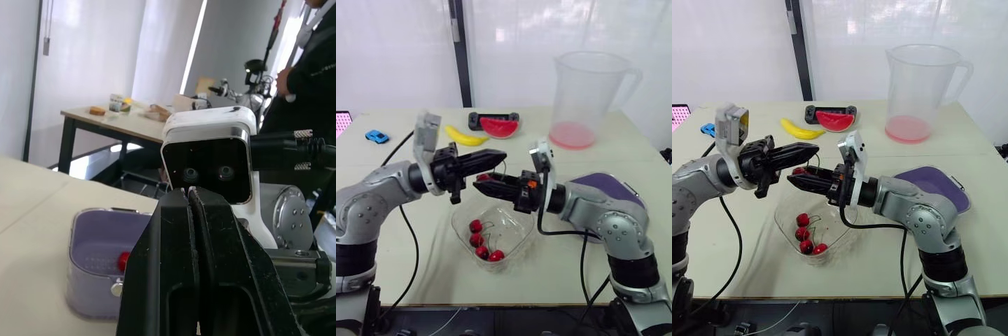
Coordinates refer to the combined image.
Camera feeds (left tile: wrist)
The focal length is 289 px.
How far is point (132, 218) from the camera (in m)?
0.43
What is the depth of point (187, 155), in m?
0.14
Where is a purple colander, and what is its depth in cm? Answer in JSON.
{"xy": [95, 256], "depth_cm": 39.1}
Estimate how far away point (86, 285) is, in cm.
31.0
